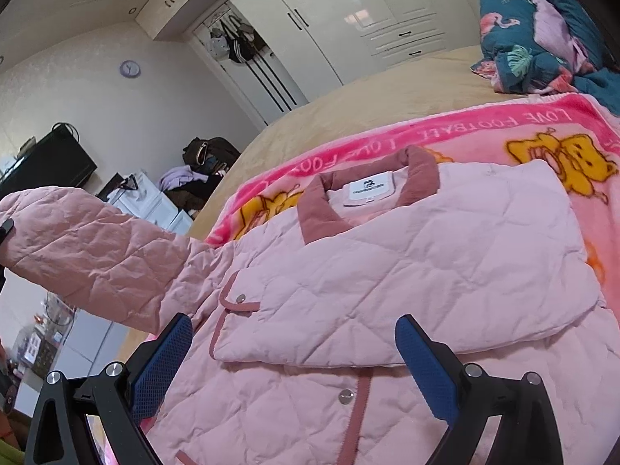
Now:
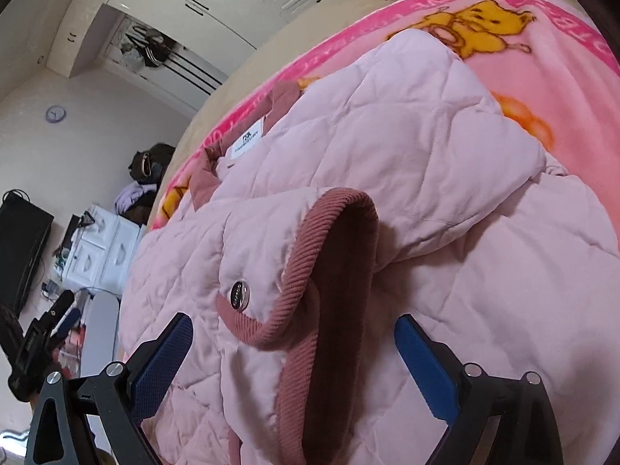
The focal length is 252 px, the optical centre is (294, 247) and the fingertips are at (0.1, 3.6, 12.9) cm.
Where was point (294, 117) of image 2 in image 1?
[455, 202]
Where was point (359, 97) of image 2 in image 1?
[514, 215]
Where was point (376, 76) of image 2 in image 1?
[524, 201]
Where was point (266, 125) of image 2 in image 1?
[406, 188]
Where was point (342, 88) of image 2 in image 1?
[498, 199]
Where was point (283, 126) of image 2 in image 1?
[441, 205]
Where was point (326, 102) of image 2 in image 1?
[486, 205]
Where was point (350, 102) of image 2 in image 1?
[507, 216]
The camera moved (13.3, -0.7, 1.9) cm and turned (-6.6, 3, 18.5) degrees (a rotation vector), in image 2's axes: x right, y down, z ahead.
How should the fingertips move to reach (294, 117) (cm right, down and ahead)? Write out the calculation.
Match in image 1: (455, 202)
Lens distortion: too large to triangulate
Depth by eye ~ 20.9 cm
Right of the camera ~ 0.0 cm
Down from the camera ~ -11.9 cm
Offset = (right, down, depth) - fingertips = (0.0, -11.9, 20.9) - (0.1, 3.6, 12.9) = (-0.1, -15.5, 8.0) cm
Between the fingers? no
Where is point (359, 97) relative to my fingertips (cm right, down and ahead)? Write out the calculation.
Match in image 1: (514, 215)
Lens distortion: too large to triangulate
Depth by eye ~ 15.6 cm
Right of the camera ~ 4.8 cm
Down from the camera ~ -11.0 cm
Offset = (right, down, depth) - fingertips = (4.8, -11.0, 15.6) - (0.1, 3.6, 12.9) = (4.7, -14.6, 2.7) cm
Between the fingers? no
